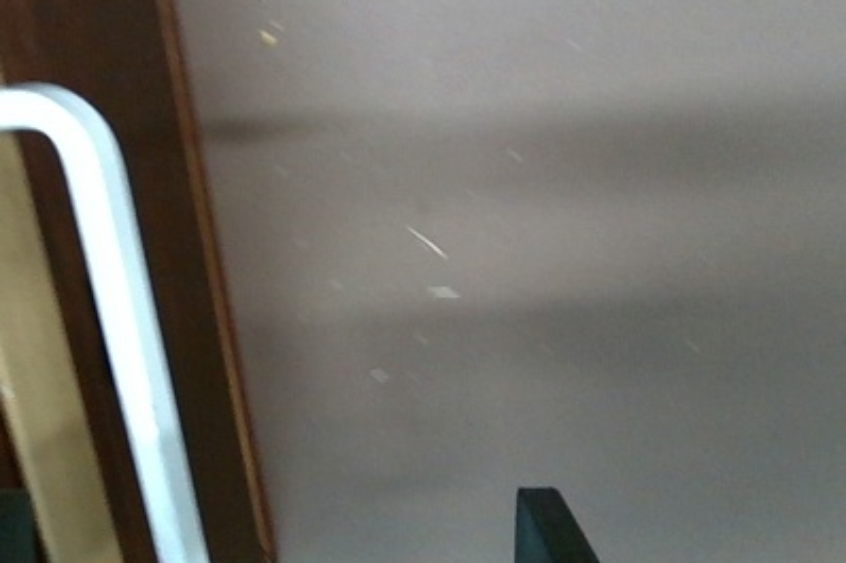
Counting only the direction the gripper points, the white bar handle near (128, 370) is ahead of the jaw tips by 3 cm.
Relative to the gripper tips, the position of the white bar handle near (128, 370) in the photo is higher.
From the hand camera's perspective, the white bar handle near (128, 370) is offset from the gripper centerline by 2 cm up.
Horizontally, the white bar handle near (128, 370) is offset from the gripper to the left.
